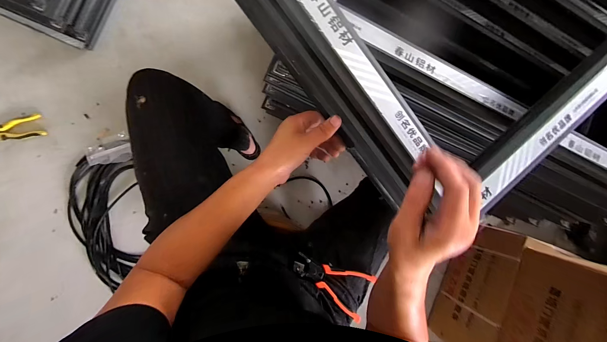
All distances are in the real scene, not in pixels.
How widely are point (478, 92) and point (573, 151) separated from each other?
8.13 inches

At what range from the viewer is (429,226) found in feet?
0.795

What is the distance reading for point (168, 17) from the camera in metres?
0.923

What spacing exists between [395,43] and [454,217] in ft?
0.919

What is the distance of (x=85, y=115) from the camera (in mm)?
874

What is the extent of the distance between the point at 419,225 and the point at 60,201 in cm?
109.3

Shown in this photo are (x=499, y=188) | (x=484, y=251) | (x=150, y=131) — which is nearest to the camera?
(x=499, y=188)

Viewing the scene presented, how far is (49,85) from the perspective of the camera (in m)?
0.851

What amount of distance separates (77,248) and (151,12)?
2.734 ft

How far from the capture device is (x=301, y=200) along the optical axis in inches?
38.97

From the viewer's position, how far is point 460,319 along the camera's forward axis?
3.062ft

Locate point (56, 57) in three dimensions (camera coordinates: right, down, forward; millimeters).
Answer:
(-791, -362, 829)

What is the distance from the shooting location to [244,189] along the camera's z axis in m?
0.330

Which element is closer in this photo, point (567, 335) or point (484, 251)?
point (567, 335)

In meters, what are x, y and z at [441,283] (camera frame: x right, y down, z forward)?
(0.563, 0.458, 1.054)

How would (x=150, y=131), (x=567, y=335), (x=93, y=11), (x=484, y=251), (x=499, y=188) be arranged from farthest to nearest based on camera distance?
(x=484, y=251)
(x=93, y=11)
(x=567, y=335)
(x=150, y=131)
(x=499, y=188)

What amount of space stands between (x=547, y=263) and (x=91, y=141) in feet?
4.947

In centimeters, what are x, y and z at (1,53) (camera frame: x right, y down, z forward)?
(-96.5, -37.5, 82.6)

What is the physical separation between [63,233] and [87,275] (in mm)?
158

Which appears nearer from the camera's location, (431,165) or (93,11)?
(431,165)

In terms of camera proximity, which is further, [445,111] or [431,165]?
[445,111]

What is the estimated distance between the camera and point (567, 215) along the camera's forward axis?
26.12 inches

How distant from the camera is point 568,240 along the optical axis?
1130 millimetres
